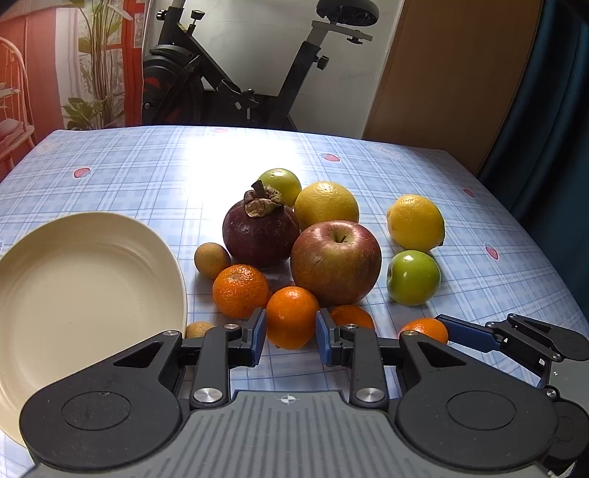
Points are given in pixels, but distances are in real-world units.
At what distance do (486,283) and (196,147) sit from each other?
0.411 metres

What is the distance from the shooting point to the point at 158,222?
23.9 cm

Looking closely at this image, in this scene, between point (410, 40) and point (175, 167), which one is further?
point (410, 40)

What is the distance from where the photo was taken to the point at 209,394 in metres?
0.062

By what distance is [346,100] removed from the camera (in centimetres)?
109.4

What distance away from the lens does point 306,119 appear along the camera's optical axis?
3.922 ft

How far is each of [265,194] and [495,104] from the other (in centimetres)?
62.8

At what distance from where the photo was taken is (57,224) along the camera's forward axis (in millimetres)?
179

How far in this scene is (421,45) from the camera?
41.9 centimetres

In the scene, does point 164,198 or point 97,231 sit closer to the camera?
point 97,231

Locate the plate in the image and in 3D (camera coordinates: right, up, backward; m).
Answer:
(84, 279), at (-0.163, -0.025, -0.175)

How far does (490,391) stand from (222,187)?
29.2 cm

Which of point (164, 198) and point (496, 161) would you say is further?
point (496, 161)

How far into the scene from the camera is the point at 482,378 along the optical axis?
0.056m

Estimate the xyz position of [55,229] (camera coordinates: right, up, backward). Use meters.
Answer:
(-0.206, 0.017, -0.177)

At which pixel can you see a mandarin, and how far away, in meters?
[291, 317], 0.157 meters

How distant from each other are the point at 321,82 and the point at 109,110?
2.897 ft

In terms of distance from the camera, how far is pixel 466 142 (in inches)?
21.01

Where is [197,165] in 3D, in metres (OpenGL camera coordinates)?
(-0.114, 0.104, -0.316)
